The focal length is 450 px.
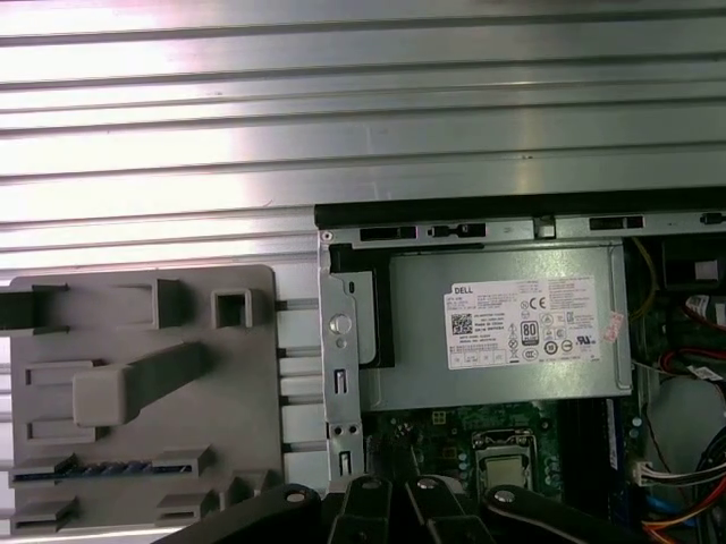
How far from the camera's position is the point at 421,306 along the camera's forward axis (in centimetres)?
22.3

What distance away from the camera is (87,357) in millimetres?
365

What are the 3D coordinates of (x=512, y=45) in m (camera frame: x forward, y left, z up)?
(0.389, -0.132, 0.203)

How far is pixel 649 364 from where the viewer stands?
0.361 meters

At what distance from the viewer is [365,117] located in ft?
1.261

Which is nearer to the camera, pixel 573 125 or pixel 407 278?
pixel 407 278

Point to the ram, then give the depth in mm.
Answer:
[100,469], 355 mm

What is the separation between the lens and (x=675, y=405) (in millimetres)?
376

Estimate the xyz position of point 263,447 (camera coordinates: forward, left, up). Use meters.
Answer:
(0.368, 0.080, -0.139)

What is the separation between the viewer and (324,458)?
1.228 feet

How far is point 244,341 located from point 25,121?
26.6 cm

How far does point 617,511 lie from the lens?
0.343m

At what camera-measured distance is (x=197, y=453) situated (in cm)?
35.4

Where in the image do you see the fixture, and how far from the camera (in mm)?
(136, 329), 339 mm

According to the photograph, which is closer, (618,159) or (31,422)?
(31,422)

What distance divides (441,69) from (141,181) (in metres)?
0.275

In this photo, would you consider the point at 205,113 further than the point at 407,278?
Yes

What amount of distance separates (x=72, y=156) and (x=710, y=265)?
18.22 inches

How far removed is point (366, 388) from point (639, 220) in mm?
156
